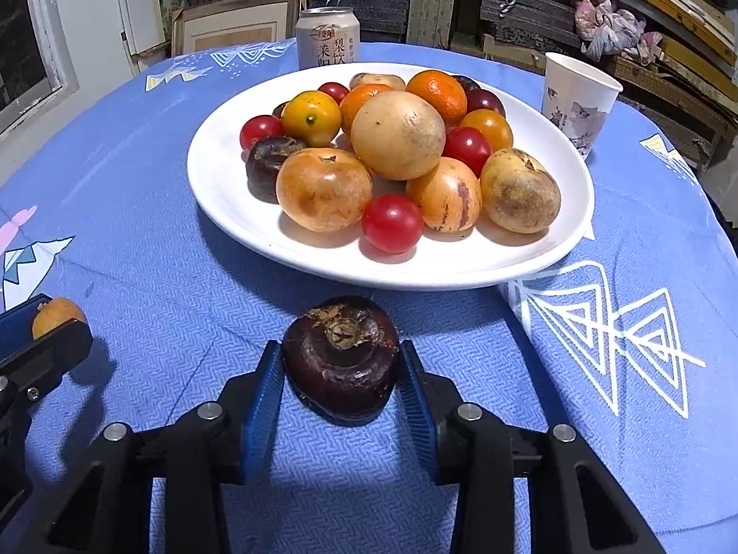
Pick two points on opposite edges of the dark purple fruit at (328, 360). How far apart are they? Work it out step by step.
Real span ~ 3.9 cm
Edge pixels: (284, 360), (396, 360)
Span in the image = 396 - 284 = 112 px
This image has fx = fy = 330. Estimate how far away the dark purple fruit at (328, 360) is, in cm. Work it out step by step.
Distance from the camera = focal length * real span / span in the image = 330 * 3.9 / 112 = 11.5 cm
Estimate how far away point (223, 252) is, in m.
0.17
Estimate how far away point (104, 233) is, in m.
0.18
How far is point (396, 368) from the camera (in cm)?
11.1
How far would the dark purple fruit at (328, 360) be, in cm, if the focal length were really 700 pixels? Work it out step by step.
Distance from the camera = focal length * real span / span in the image = 700 * 3.9 / 112 = 24.4 cm
